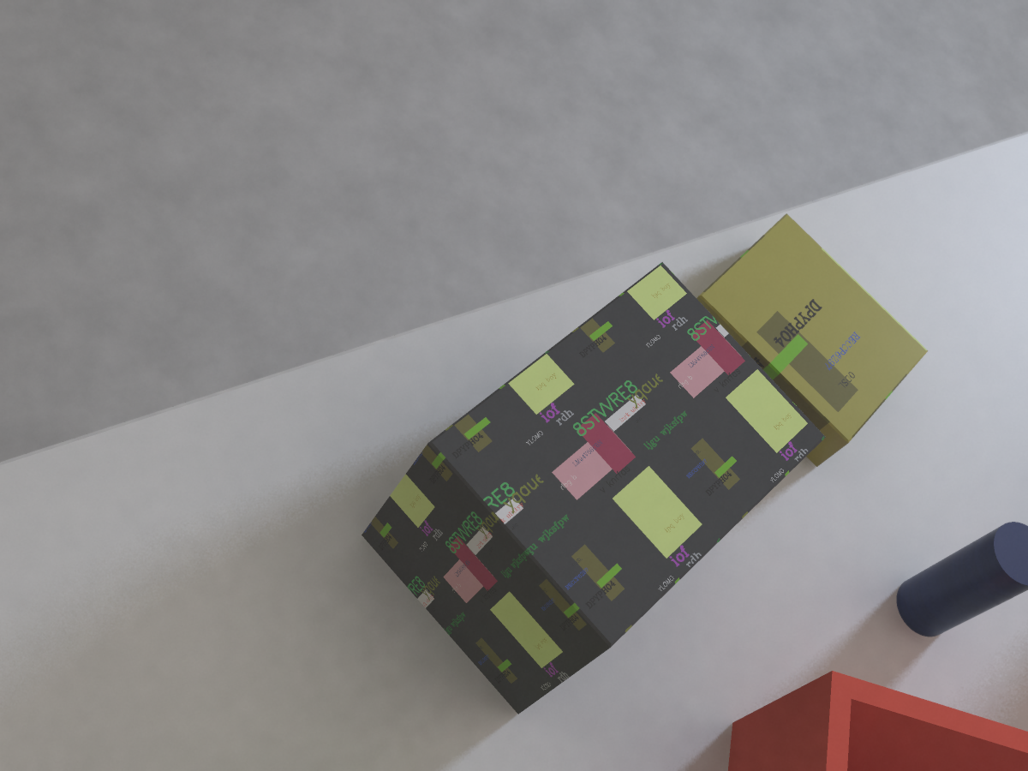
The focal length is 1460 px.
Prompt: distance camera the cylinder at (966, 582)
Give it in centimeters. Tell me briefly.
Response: It's roughly 58.4 cm from the lens.

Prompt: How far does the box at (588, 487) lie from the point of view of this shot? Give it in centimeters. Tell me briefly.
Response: The camera is 49.4 cm from the box at (588, 487).

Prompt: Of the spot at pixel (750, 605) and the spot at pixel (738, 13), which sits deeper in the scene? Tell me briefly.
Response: The spot at pixel (738, 13) sits farther back.

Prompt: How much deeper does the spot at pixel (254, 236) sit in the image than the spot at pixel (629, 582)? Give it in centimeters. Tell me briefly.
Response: By about 100.2 cm.

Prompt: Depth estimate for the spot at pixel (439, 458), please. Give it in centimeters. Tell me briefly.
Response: Somewhere near 48.1 cm.

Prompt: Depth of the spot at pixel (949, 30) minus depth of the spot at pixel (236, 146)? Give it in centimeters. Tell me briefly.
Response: 49.0 cm.

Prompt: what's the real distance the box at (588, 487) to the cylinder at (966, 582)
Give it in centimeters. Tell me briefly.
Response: 18.6 cm

